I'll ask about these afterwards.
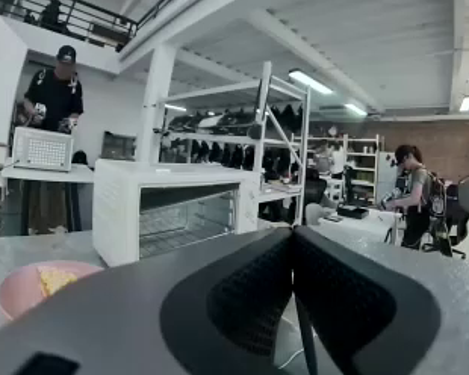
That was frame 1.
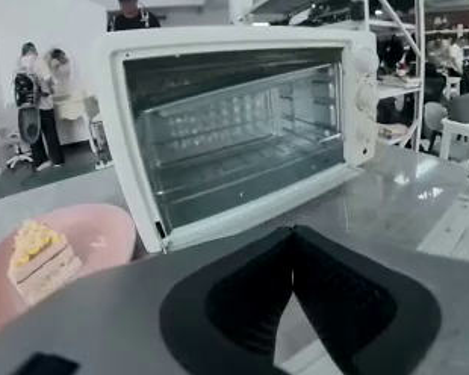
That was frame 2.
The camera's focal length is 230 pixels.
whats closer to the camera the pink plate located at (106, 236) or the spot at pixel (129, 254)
spot at pixel (129, 254)
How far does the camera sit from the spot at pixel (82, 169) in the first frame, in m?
1.83
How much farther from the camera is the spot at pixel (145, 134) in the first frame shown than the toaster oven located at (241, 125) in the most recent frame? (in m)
2.37
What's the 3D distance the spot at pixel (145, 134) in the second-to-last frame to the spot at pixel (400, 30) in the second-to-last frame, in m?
3.35
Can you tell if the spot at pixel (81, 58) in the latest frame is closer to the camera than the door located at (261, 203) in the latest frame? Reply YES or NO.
NO
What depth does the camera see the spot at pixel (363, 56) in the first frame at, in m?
2.49
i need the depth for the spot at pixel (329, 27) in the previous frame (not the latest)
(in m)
2.01
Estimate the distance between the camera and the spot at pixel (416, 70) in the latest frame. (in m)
1.04
